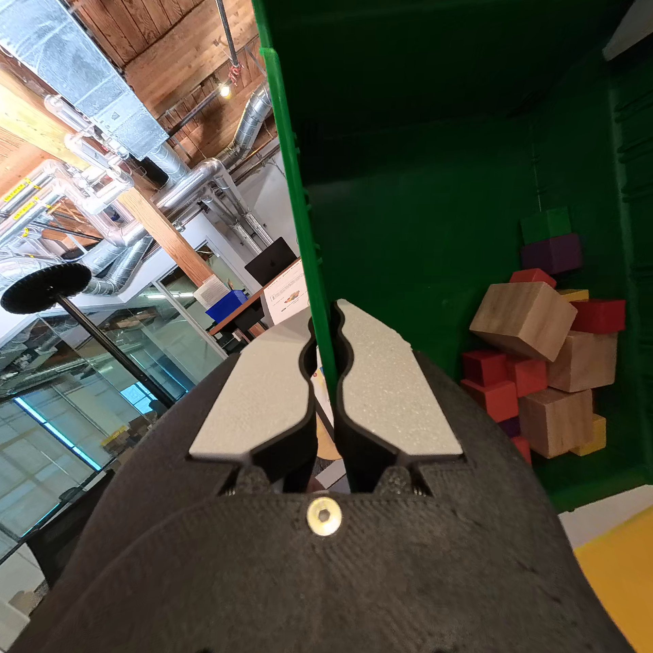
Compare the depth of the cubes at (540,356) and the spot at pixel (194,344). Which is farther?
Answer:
The spot at pixel (194,344)
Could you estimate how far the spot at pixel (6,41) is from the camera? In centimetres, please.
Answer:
Approx. 115.3 cm
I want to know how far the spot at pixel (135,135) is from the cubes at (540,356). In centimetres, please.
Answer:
Approx. 271.3 cm
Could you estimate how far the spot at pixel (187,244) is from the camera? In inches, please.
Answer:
Approx. 103.0 in
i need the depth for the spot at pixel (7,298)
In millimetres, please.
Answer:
Approx. 1335 mm
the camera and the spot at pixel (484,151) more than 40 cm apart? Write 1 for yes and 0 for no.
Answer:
0
